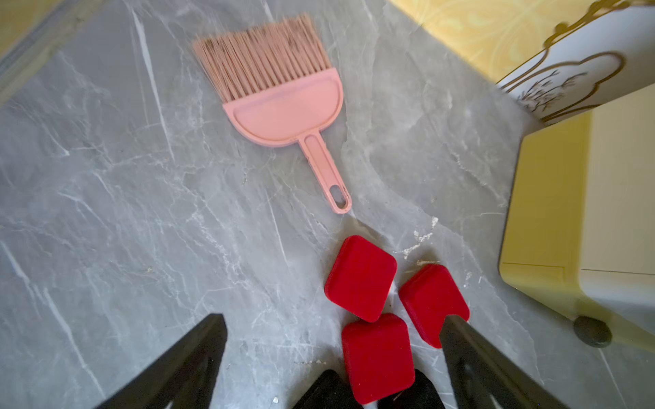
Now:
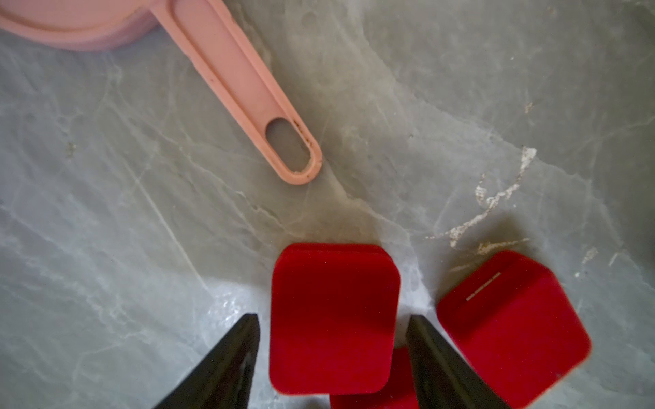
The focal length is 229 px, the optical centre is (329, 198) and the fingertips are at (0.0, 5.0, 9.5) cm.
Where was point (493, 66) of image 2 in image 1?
[418, 182]
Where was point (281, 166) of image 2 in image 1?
[334, 204]
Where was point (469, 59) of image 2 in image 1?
[408, 177]
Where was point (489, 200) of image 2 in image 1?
[420, 238]
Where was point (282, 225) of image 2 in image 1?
[328, 233]
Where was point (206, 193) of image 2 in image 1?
[297, 211]
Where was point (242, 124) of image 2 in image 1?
[322, 183]
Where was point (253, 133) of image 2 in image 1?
[325, 188]
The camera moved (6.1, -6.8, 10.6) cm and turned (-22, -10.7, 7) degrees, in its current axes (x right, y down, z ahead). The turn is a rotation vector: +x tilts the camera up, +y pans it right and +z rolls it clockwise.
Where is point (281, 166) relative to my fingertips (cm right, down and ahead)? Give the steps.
Same point in image 1: (334, 204)
Lens distortion: small
Without the rotation = (334, 204) rotated by (22, 10.7, -7) degrees = (375, 108)
Shift in x = 375 - 281 = 94 px
Pixels from centre = 375 - 329 = 46 px
Depth = (focal length * move right - pixels from centre * move ahead) / shift = (229 * 6.1 - 46 * 10.6) / 94 = (1396.9 - 487.6) / 94 = 909.3 / 94 = 9.7 cm
Right of the camera = (x - centre x) * depth / focal length = (281 - 329) * 9.7 / 229 = -2.0 cm
Down from the camera = (y - centre y) * depth / focal length = (166 - 198) * 9.7 / 229 = -1.4 cm
Offset = (right, down, depth) - fingertips = (-2.0, -1.4, 9.7) - (0.0, 5.0, 9.5) = (-2.0, -6.4, 0.2) cm
Would the fingertips close on that exact spot? no
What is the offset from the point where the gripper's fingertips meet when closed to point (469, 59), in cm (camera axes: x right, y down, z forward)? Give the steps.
Same point in image 1: (408, 177)
Lens distortion: small
Without the rotation = (408, 177) rotated by (22, 10.7, -7) degrees = (465, 57)
Shift in x = 465 - 469 = -4 px, too small to triangulate
Estimated depth: about 10.4 cm
Right of the camera: about 6.4 cm
Down from the camera: about -5.9 cm
Offset = (right, down, depth) - fingertips = (6.4, -5.9, 10.4) - (0.0, 5.0, 9.5) = (6.4, -10.9, 0.9) cm
Would the fingertips close on that exact spot? no
